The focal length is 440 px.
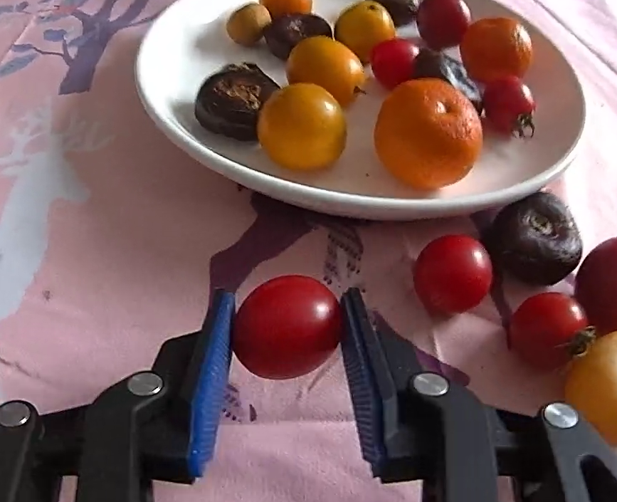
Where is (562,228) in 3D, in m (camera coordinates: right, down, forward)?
(0.107, -0.006, 0.163)

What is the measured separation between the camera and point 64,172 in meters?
0.197

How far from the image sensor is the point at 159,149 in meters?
0.209

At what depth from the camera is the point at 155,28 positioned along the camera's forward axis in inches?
8.59

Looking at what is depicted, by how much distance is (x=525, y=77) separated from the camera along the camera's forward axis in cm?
23.6

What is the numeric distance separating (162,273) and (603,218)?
0.215 metres

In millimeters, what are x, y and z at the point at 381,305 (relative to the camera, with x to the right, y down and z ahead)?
(27, 21, 164)

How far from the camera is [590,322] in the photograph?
0.138 metres

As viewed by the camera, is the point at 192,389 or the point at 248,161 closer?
the point at 192,389

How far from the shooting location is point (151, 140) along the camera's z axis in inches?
8.40

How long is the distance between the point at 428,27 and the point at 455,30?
0.019 m

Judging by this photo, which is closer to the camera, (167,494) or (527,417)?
(527,417)

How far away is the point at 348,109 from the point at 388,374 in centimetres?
16.6

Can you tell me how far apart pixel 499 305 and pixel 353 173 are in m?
0.086

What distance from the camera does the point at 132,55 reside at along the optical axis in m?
0.266

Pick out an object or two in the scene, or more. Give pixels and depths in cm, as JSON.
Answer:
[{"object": "red tomato", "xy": [287, 326], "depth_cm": 11.6}, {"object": "white plate", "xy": [178, 60], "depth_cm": 22.6}]

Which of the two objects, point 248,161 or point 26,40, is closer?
point 248,161

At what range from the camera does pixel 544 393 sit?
0.463 ft
